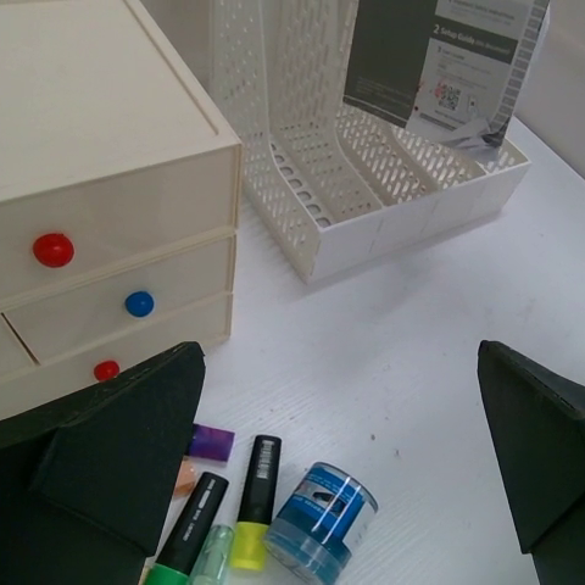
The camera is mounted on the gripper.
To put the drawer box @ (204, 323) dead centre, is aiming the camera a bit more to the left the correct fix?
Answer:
yes
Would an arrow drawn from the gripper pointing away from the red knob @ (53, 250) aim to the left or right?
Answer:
right
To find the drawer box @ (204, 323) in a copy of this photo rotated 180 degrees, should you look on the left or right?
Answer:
right
